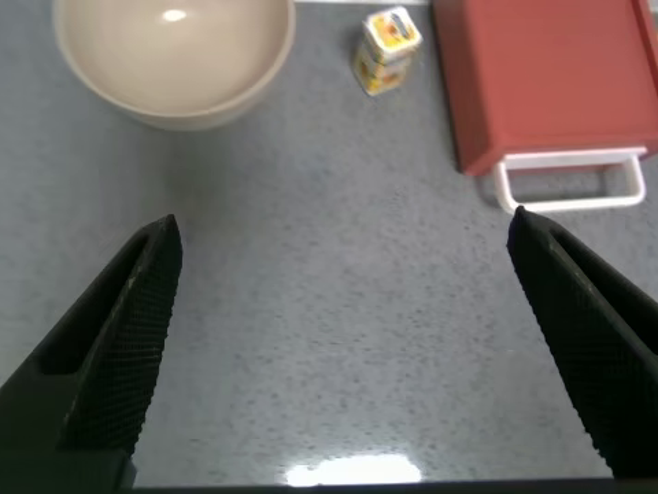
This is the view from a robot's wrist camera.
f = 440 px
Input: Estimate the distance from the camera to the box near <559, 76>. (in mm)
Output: approximately 436 millimeters
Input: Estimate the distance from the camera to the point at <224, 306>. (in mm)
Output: approximately 416 millimeters
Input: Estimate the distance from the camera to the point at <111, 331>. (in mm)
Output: approximately 78 millimeters
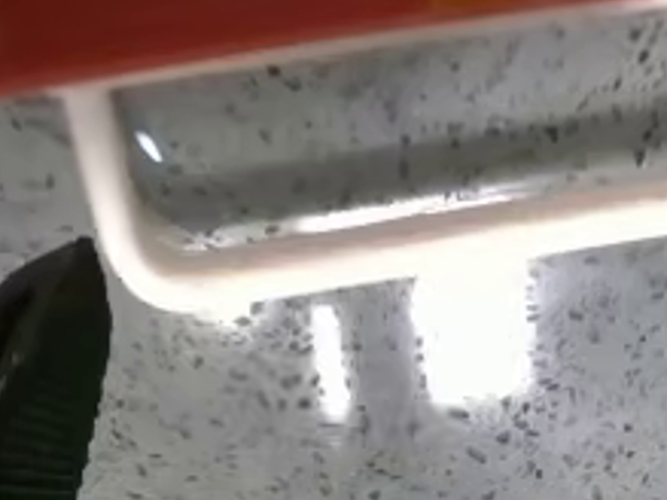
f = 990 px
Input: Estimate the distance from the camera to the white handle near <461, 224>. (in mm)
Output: approximately 201 millimeters
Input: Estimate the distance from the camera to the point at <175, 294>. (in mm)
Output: approximately 198 millimeters
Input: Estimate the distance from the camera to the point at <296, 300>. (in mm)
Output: approximately 235 millimeters
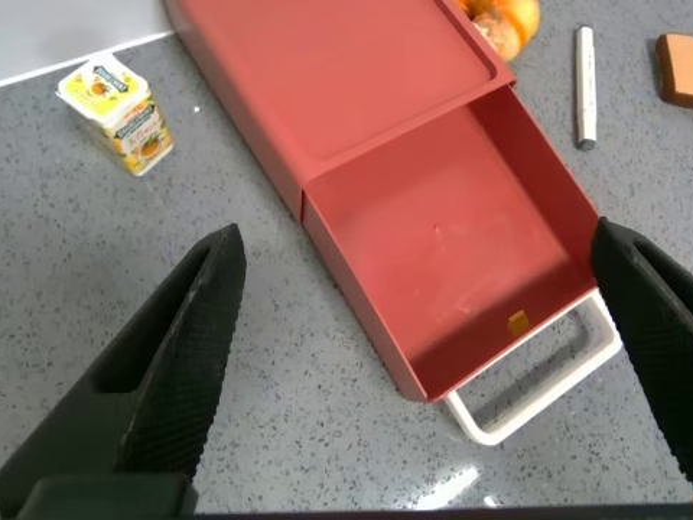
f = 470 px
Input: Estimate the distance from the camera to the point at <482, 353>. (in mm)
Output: approximately 361 millimeters
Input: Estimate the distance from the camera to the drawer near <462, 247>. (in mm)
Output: approximately 390 millimeters
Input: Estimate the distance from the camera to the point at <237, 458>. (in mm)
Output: approximately 323 millimeters
